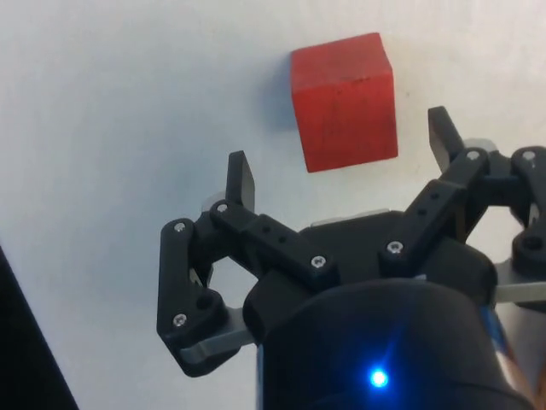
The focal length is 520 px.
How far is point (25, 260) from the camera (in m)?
0.40
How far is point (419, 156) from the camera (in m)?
0.33
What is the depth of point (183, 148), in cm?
33.1
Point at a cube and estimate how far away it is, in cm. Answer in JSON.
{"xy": [343, 100], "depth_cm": 24.8}
